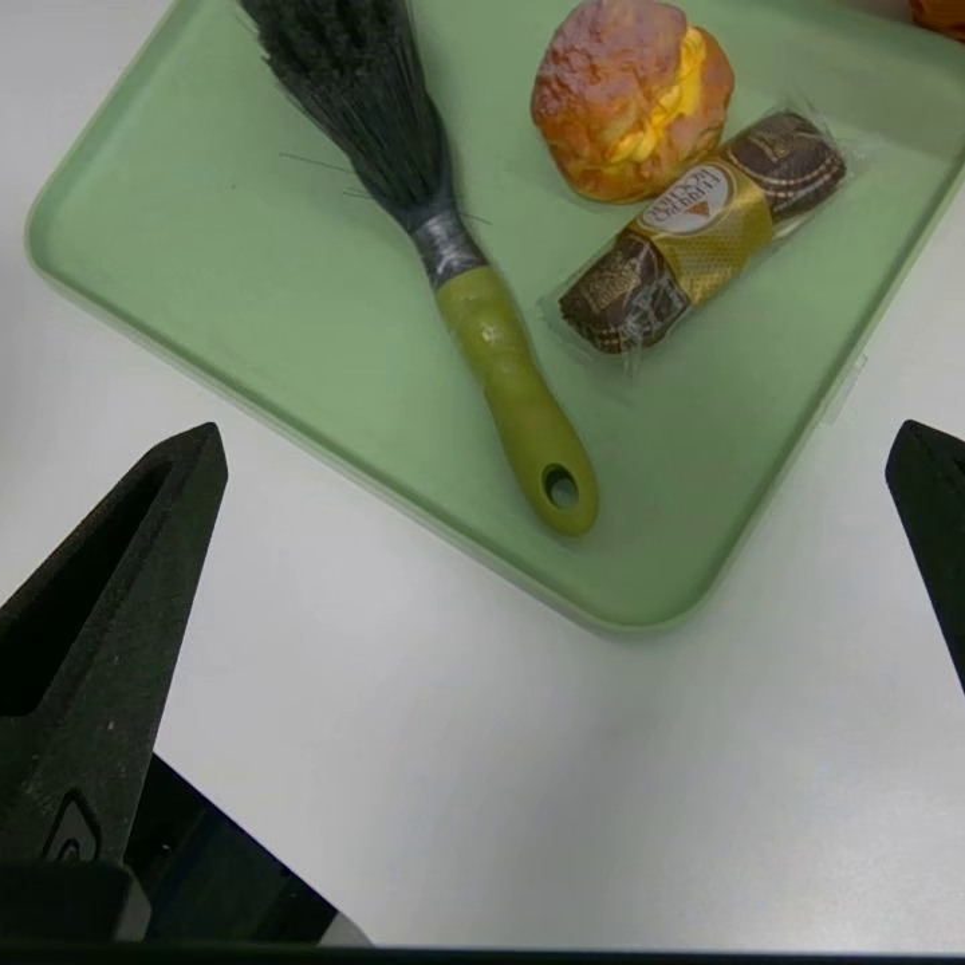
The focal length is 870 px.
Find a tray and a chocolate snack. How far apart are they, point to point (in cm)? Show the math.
Tray: pixel (207, 229), depth ≈ 41.7 cm
Chocolate snack: pixel (660, 272), depth ≈ 32.1 cm
Gap in the image plane ≈ 20.3 cm
Depth gap = 41.7 - 32.1 = 9.6 cm
Straight-line distance = √(gap in the image plane² + depth gap²) = √(20.3² + 9.6²) = 22.5 cm
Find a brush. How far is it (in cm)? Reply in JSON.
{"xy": [338, 42], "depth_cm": 32.0}
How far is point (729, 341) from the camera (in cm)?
33.8
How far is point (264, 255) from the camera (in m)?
0.404
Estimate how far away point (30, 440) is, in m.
0.416
